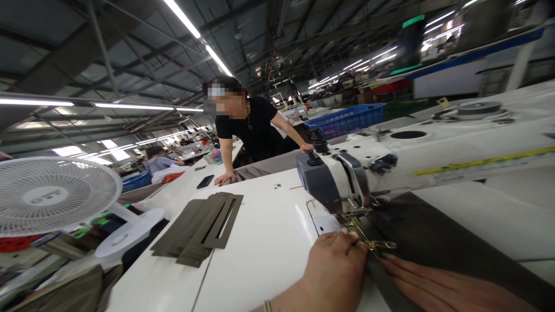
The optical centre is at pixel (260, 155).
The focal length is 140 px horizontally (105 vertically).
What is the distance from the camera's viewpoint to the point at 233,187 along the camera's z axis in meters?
0.609

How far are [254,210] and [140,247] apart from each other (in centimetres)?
42.3

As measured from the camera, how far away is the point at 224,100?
67.8 cm

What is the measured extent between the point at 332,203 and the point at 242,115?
0.711 m

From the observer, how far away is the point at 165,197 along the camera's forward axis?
899mm

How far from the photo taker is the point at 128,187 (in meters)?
2.312

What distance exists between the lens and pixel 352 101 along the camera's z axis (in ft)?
17.186

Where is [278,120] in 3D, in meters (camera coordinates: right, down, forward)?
(0.113, -0.289, 0.835)

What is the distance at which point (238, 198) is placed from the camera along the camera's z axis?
0.489 m

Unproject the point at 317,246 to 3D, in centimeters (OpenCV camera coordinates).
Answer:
(9.0, 18.9, 21.2)

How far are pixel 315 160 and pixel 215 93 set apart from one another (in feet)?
2.299

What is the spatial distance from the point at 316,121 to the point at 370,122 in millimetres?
517

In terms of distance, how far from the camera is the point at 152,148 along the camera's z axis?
1961mm

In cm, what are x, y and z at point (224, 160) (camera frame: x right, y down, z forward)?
(-23.4, 3.7, 87.9)

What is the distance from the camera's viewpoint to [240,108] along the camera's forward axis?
734 millimetres

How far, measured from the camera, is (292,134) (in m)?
0.847
